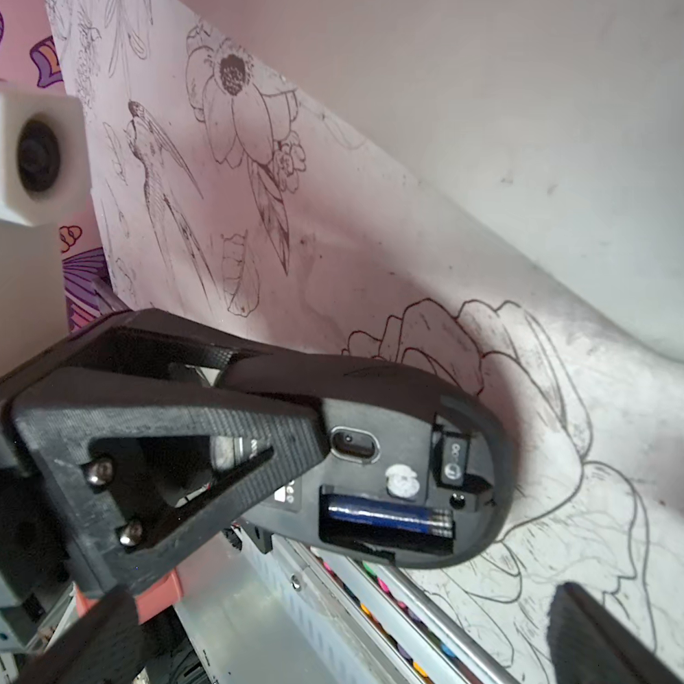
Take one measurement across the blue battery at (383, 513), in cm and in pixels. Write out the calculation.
Physical size ~ 3.9 cm
Edges: (325, 504), (453, 525)
Size in pixels = sqrt((453 - 325)**2 + (525 - 504)**2) = 130 px
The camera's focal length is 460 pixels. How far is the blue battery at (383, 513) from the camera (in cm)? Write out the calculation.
Depth = focal length * physical size / size in pixels = 460 * 3.9 / 130 = 13.8 cm
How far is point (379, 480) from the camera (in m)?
0.135
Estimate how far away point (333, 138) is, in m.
0.162
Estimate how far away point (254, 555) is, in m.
0.358
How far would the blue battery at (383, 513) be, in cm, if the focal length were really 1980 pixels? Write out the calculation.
Depth = focal length * physical size / size in pixels = 1980 * 3.9 / 130 = 59.4 cm
